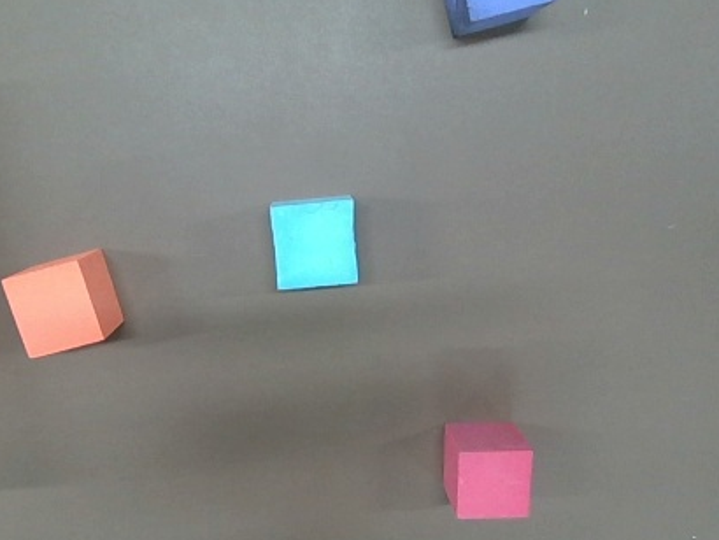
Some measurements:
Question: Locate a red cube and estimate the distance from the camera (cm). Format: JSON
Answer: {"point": [490, 472], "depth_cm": 52.8}

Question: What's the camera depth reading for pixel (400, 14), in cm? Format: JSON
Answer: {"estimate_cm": 52.4}

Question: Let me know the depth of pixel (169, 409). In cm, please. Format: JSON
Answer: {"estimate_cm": 56.0}

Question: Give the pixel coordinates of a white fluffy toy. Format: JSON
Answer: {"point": null}

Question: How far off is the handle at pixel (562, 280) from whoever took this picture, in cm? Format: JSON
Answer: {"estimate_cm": null}

